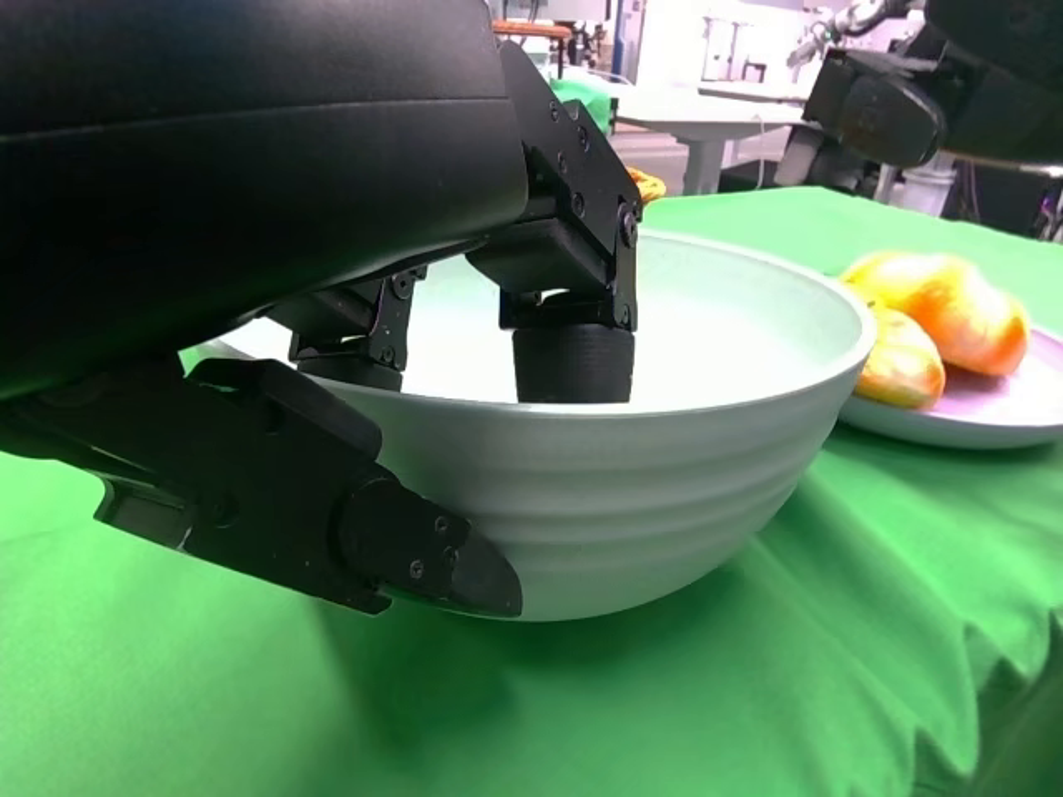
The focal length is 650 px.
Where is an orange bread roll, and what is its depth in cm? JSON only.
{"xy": [975, 324], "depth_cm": 34.4}
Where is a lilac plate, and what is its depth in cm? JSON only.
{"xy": [1032, 397], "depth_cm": 35.3}
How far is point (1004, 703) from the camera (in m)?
0.198
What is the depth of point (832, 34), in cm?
217.8
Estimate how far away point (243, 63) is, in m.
0.067
